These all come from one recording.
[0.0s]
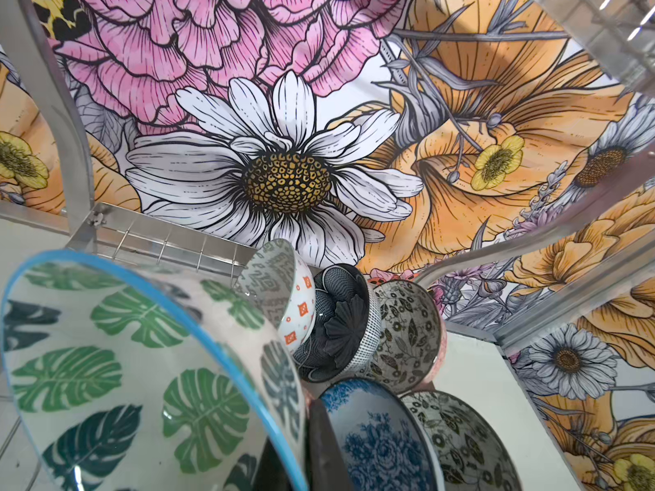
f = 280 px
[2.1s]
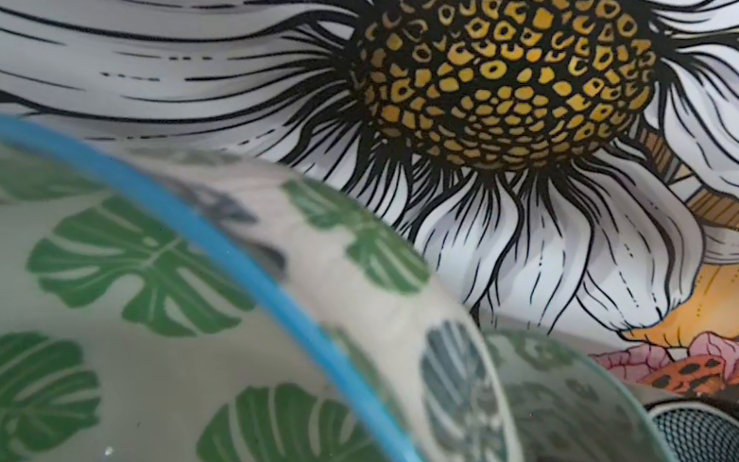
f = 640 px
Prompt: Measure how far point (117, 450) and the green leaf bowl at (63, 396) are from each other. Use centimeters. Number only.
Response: 1.5

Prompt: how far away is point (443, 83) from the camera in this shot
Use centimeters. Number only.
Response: 20.6

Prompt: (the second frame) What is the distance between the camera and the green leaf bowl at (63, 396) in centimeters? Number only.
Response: 14.3

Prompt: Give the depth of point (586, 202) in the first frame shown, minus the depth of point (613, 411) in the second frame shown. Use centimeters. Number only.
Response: 11.5

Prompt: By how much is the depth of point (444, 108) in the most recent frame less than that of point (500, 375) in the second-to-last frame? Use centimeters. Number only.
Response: 29.6

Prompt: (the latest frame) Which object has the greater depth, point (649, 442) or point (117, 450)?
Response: point (117, 450)

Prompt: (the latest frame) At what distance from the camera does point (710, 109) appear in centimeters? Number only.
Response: 21.3

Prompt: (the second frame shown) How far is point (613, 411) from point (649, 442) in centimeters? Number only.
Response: 1.1

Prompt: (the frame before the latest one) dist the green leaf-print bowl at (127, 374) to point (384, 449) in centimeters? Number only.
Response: 19.9

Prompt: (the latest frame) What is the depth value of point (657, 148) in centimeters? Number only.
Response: 22.6

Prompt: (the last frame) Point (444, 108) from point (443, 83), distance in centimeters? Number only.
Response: 0.9

